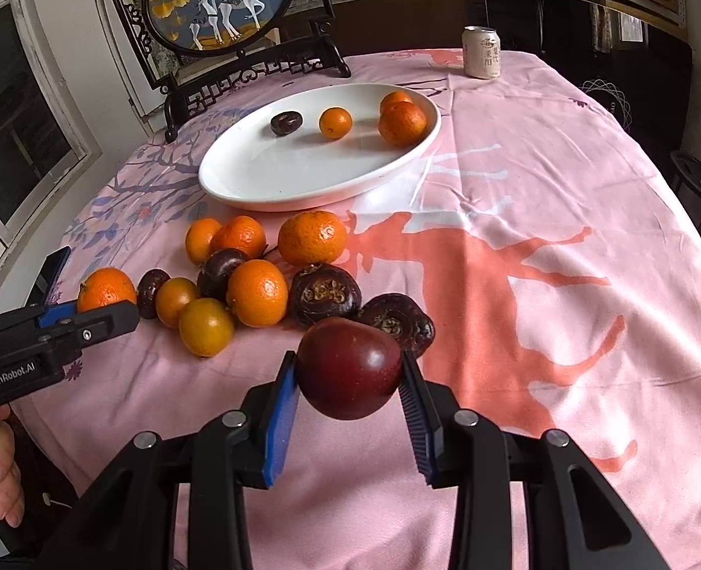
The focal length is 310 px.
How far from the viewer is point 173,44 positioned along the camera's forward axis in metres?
0.402

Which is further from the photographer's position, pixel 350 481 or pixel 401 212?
pixel 401 212

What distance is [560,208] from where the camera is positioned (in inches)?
7.84

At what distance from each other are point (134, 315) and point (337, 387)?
13.0cm

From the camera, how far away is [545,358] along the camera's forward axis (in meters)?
0.140

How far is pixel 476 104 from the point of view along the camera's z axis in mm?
321

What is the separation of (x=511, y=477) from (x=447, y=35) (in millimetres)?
1297

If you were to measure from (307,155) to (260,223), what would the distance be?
100mm

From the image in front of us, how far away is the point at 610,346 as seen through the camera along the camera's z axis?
0.130m

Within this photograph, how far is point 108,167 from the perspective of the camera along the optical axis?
1036mm

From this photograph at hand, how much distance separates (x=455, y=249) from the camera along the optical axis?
0.644 ft

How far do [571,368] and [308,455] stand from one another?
144 millimetres

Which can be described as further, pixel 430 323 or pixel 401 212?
pixel 401 212

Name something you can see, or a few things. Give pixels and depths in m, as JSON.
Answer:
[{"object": "glossy dark red round fruit", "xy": [349, 368], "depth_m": 0.099}, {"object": "drink can", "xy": [481, 52], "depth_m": 0.362}]

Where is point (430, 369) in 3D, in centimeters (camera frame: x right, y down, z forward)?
(4.2, 4.4, 15.6)

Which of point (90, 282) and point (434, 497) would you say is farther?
point (90, 282)

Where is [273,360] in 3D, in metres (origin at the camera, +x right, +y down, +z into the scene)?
(-0.046, 0.045, 0.178)

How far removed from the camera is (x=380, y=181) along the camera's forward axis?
23.2cm
